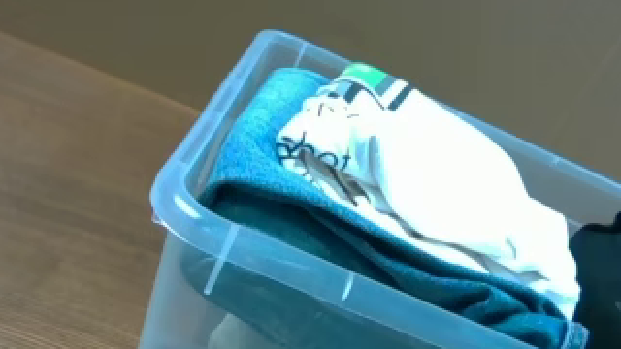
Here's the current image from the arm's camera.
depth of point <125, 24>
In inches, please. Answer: 22.5 in from the camera.
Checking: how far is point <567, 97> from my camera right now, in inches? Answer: 23.2 in, roughly.
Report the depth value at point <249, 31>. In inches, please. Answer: Around 22.5 in.
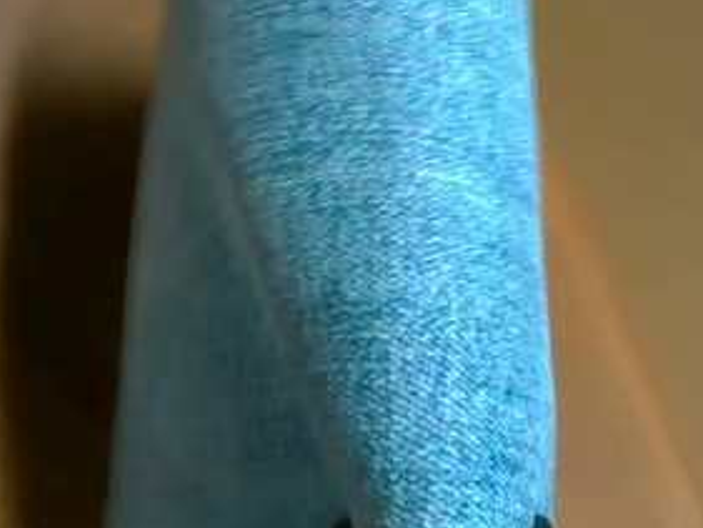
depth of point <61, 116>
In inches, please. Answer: 9.9 in from the camera.
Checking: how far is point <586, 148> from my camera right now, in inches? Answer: 15.1 in, roughly.
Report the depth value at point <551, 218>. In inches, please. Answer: Around 16.4 in.
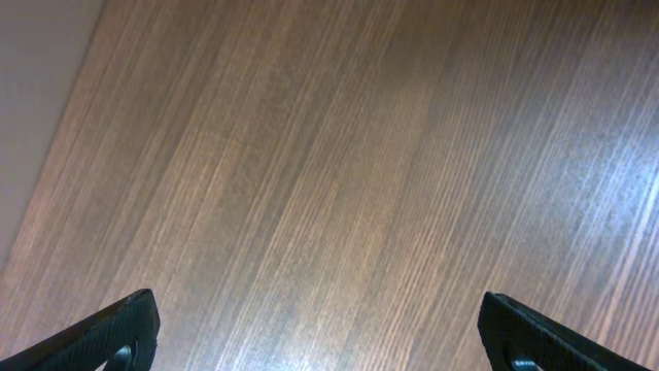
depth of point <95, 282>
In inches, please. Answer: 12.2 in from the camera.
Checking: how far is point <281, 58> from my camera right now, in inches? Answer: 11.9 in, roughly.
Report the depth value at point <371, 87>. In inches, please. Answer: Around 11.4 in.
